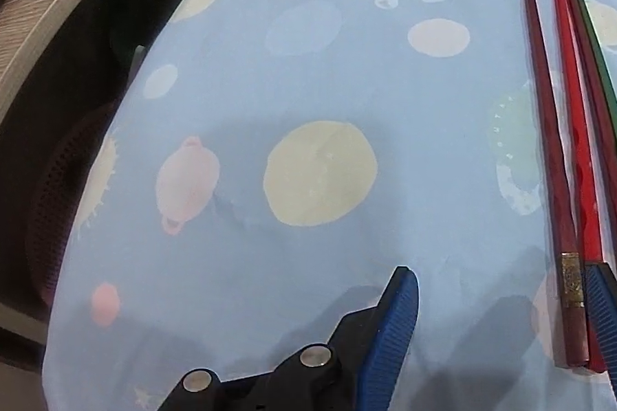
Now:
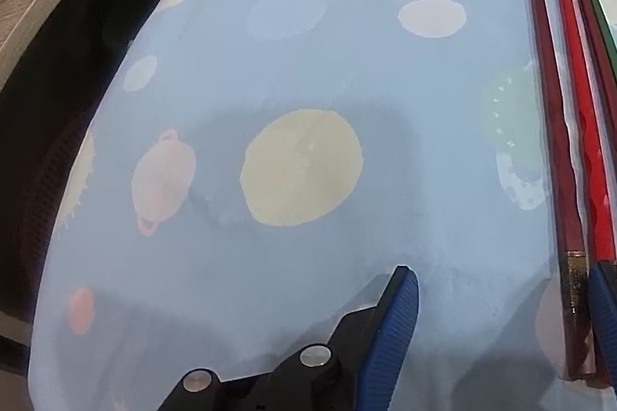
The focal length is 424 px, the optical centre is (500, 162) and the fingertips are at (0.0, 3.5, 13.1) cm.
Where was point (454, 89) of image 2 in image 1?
[459, 105]
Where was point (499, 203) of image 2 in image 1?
[498, 209]
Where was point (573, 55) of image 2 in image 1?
[568, 75]
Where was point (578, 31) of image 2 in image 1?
[573, 52]
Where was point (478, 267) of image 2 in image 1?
[477, 267]
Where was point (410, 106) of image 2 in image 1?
[419, 121]
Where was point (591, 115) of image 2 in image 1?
[584, 130]
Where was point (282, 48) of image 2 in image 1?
[299, 63]
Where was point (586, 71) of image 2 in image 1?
[580, 90]
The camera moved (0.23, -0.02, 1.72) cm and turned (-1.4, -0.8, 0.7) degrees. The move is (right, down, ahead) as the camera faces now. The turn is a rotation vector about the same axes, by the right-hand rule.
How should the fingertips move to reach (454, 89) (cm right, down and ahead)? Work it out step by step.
Same point in image 1: (459, 105)
Lens distortion: small
With the camera's turn undone = (459, 105) rotated by (1.4, 0.8, -0.7) degrees = (464, 95)
Shift in x = 464 - 454 = 10 px
Pixels from centre = 464 - 500 = -36 px
Depth = (focal length × move right - pixels from centre × move ahead) / shift = (424 × 0.23 - (-36) × 1.72) / 10 = (97.52 - (-61.92)) / 10 = 159.44 / 10 = 15.9 cm
Right of the camera = (x - centre x) × depth / focal length = (454 - 500) × 15.9 / 424 = -1.7 cm
Down from the camera = (y - centre y) × depth / focal length = (89 - 162) × 15.9 / 424 = -2.7 cm
From the fingertips = (right, down, depth) - fingertips = (-1.7, -2.7, 15.9) - (0.0, 3.5, 13.1) = (-1.7, -6.2, 2.8) cm
Is that point where the fingertips would close? no
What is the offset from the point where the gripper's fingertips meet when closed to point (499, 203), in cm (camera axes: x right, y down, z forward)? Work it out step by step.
Same point in image 1: (498, 209)
Lens distortion: small
With the camera's turn undone = (498, 209) rotated by (1.4, 0.8, -0.7) degrees = (504, 199)
Shift in x = 504 - 499 = 5 px, too small to triangulate
Depth ≈ 14.0 cm
Right of the camera = (x - centre x) × depth / focal length = (499 - 500) × 14.0 / 424 = 0.0 cm
Down from the camera = (y - centre y) × depth / focal length = (203 - 162) × 14.0 / 424 = 1.4 cm
From the fingertips = (right, down, depth) - fingertips = (0.0, 1.4, 14.0) - (0.0, 3.5, 13.1) = (0.0, -2.1, 0.9) cm
Is that point where the fingertips would close? no
